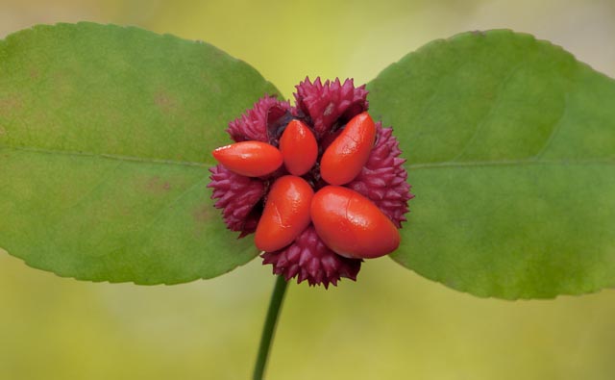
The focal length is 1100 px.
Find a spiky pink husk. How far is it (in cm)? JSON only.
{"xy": [326, 128], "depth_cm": 9.9}
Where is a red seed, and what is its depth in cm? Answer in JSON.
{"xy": [352, 224], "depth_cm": 9.4}
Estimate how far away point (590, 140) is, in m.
0.112
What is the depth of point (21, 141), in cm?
10.5
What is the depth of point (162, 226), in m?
0.106
